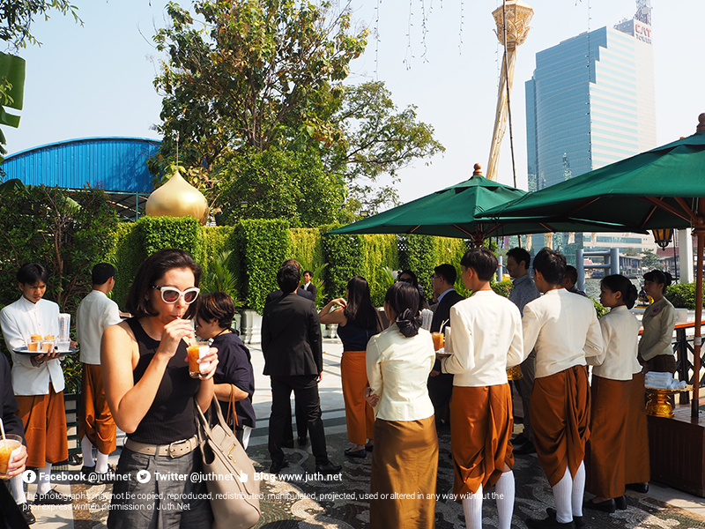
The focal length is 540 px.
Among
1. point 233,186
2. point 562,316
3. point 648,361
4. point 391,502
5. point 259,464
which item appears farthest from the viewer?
point 233,186

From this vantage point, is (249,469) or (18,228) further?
(18,228)

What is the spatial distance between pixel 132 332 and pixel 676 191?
3.11m

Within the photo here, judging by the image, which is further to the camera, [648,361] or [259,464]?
[648,361]

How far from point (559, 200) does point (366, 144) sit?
2227 centimetres

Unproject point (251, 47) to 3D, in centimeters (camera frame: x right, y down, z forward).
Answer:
(-358, -772, 1917)

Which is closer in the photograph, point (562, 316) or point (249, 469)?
point (249, 469)

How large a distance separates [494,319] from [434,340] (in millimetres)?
585

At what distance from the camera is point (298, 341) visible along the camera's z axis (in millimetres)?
4957

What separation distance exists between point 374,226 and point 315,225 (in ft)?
45.3

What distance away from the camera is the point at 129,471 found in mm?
2039

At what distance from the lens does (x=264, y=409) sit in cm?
733

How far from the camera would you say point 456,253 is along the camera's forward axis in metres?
19.0

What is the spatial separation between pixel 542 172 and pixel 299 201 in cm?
6375

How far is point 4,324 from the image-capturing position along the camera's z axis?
4.13 meters

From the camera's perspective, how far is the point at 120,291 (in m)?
14.1

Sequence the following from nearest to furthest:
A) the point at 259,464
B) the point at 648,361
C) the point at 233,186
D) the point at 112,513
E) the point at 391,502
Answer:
the point at 112,513 < the point at 391,502 < the point at 259,464 < the point at 648,361 < the point at 233,186

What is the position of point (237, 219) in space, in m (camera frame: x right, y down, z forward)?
(-4.07, -1.57, 19.08)

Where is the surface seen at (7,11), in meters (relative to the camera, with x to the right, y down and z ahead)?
(-3.75, -2.76, 5.87)

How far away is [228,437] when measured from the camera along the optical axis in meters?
2.31

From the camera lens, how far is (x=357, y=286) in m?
5.21

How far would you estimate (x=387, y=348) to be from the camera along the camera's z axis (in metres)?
3.30

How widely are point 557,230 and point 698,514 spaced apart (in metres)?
3.96
